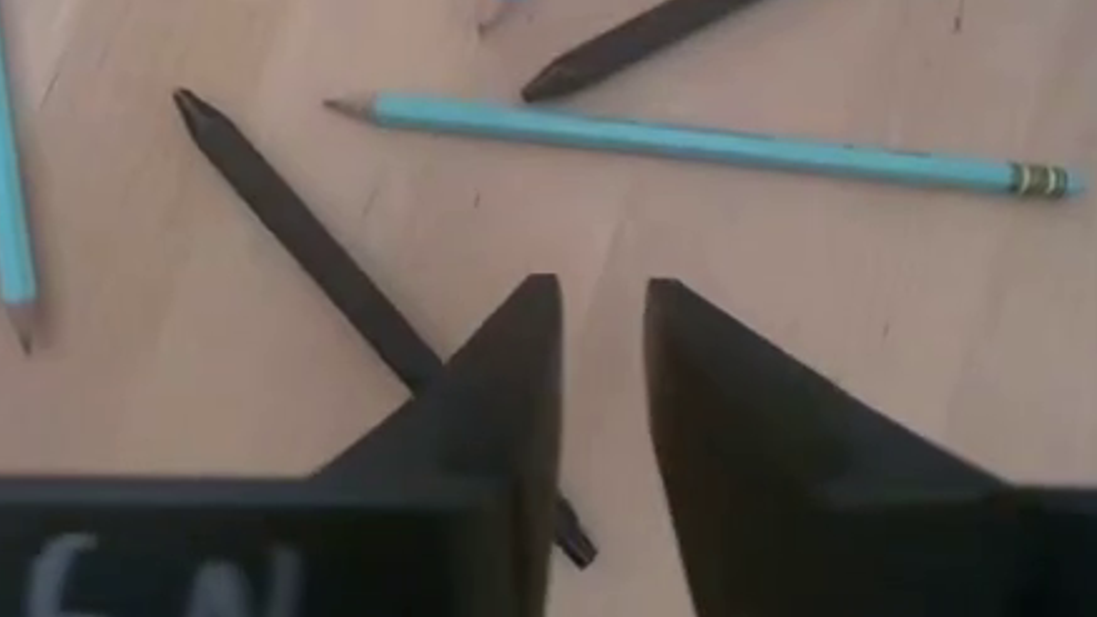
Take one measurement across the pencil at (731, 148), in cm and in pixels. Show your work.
Real size ≈ 19.2 cm
Opposite edges: (325, 102), (1083, 188)
Apparent size = √((1083 - 325)² + (188 - 102)²) = 763 px
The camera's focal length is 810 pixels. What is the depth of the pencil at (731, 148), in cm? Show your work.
Depth = focal length × real size / apparent size = 810 × 19.2 / 763 = 20.4 cm
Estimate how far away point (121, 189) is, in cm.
18.8
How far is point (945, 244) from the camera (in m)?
0.202
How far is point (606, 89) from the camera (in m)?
0.200
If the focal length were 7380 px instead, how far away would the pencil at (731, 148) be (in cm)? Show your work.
Depth = focal length × real size / apparent size = 7380 × 19.2 / 763 = 185.7 cm
